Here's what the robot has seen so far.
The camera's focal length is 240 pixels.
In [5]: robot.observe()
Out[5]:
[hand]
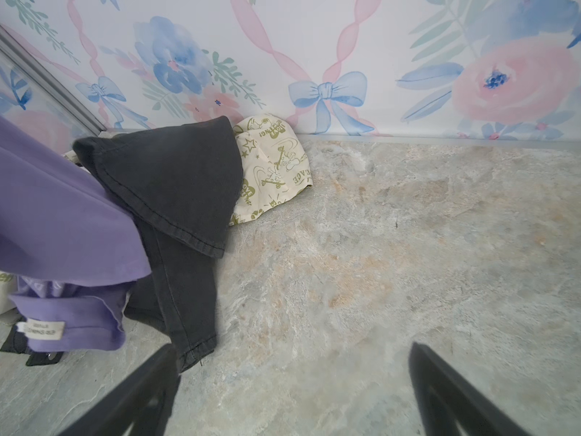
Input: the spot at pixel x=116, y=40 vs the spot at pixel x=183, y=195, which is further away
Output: the spot at pixel x=116, y=40
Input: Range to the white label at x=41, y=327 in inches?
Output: 11.1 inches
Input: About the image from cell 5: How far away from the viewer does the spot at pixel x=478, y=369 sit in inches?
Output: 10.6 inches
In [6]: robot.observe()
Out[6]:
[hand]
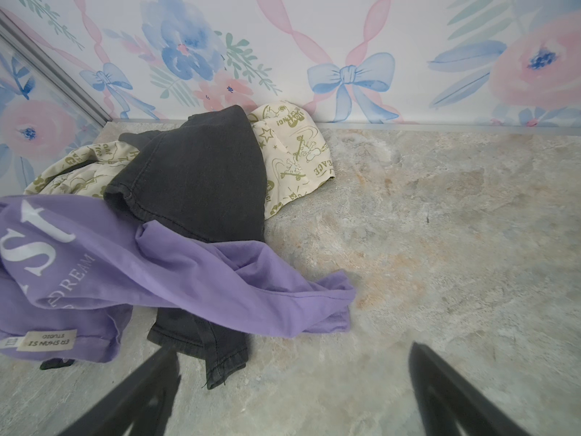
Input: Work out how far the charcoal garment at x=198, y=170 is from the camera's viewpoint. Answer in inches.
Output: 13.8 inches
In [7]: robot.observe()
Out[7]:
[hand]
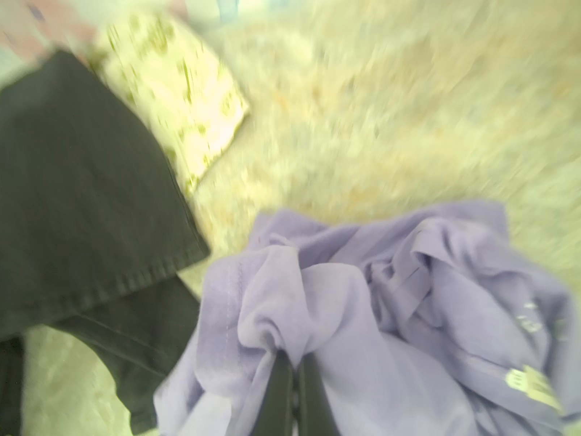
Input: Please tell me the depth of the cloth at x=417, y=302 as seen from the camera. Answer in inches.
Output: 7.1 inches
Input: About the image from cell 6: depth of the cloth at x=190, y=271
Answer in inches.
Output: 9.8 inches
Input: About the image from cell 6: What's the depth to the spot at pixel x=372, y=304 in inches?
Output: 12.4 inches
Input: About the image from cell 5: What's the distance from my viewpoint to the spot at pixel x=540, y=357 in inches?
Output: 10.3 inches
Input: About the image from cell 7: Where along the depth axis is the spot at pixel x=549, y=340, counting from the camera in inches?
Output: 6.2 inches
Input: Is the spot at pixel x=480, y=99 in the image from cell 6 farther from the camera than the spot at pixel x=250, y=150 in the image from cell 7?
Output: yes
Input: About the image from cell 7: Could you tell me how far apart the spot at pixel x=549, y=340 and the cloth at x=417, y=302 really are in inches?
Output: 3.2 inches
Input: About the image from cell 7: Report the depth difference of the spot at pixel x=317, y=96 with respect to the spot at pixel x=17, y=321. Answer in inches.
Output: 3.8 inches
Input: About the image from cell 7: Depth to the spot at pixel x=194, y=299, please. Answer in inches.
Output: 11.4 inches
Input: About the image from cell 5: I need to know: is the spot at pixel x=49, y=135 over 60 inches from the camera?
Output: no
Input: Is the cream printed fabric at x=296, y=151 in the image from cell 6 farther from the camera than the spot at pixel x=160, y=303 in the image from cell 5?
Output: yes
